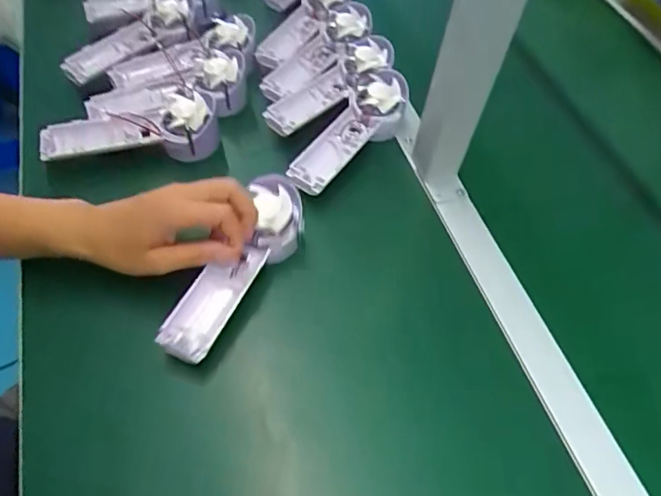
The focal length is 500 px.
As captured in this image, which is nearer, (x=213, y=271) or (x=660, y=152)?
(x=213, y=271)

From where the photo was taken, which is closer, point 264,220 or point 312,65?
point 264,220

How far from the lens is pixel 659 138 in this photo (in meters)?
0.658

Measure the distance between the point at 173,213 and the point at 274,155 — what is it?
15.9 centimetres

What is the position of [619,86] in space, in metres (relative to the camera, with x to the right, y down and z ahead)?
(0.362, -0.202, 0.629)

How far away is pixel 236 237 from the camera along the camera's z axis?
16.06 inches

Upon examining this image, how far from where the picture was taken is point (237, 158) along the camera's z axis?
0.551 metres

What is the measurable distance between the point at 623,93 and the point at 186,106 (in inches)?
21.03

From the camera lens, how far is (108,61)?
56.2cm

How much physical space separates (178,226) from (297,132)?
0.175 meters

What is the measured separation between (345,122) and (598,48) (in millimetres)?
313

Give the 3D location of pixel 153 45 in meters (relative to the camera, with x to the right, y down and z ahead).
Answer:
(-0.206, -0.236, 0.587)

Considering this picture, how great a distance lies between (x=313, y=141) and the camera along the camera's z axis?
1.675 ft

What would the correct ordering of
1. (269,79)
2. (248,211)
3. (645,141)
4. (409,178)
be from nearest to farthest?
1. (248,211)
2. (409,178)
3. (269,79)
4. (645,141)

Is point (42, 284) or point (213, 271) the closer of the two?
point (213, 271)

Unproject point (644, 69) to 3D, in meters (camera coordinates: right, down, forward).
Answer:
(0.405, -0.231, 0.648)

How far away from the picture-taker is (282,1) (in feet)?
2.103

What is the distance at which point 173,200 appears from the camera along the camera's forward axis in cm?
40.3

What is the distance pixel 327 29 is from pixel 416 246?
27.4 cm

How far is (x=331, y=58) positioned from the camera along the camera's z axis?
1.874 feet

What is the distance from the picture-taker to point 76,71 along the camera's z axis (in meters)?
0.538

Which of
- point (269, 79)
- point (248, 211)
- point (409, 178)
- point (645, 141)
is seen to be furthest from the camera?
point (645, 141)

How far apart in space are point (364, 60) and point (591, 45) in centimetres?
25.9
